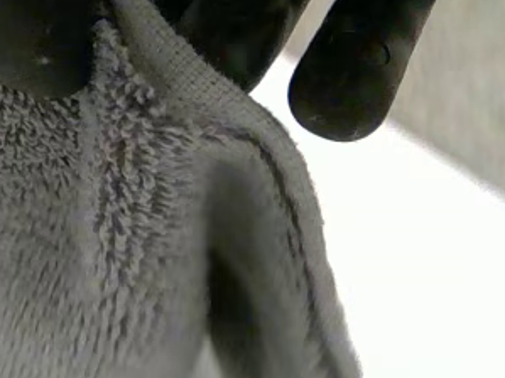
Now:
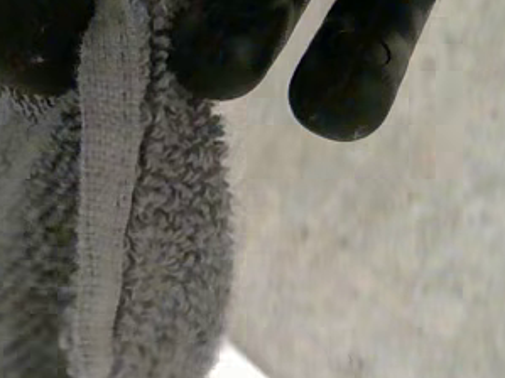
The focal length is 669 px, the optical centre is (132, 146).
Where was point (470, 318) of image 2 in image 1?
out of view
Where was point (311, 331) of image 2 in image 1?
[468, 81]
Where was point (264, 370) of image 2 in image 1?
[411, 131]
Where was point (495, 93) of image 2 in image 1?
out of view
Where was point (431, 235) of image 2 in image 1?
out of view
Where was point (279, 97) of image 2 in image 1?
out of view
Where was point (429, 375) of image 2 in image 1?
out of view
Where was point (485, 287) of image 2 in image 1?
out of view
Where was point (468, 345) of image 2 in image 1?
out of view
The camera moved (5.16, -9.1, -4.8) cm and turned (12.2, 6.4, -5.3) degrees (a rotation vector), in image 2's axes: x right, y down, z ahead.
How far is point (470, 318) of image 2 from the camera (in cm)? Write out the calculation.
Same point in image 1: out of view, so can't triangulate
Depth ~ 58.9 cm
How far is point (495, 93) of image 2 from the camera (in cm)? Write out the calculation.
Same point in image 1: out of view, so can't triangulate
Depth ~ 57.7 cm
